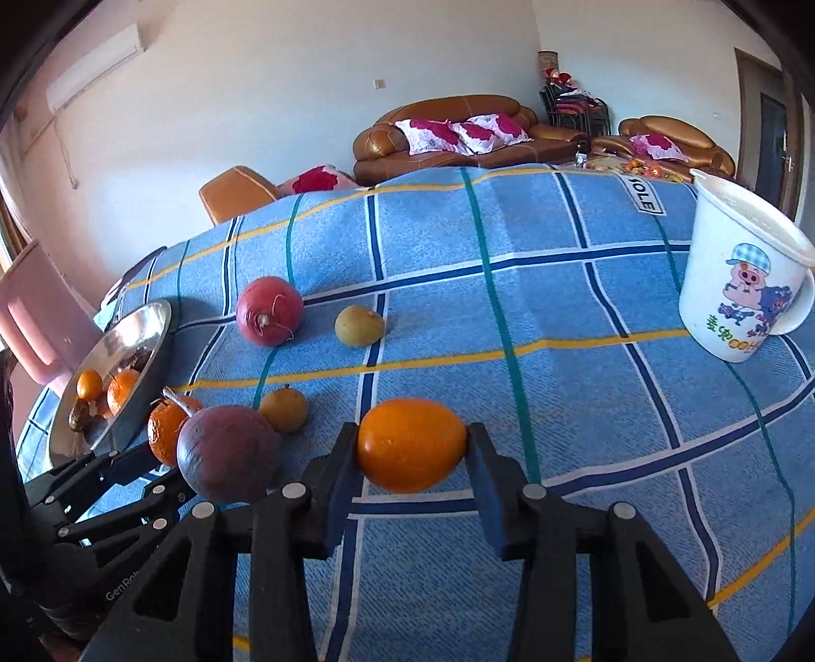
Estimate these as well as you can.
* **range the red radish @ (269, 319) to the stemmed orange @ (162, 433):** 10.2 cm
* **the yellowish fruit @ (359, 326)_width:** 3.2 cm
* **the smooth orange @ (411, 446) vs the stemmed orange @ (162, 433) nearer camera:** The smooth orange
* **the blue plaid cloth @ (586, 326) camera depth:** 16.9 cm
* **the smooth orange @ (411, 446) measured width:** 3.7 cm
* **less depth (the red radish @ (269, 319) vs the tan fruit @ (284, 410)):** The tan fruit
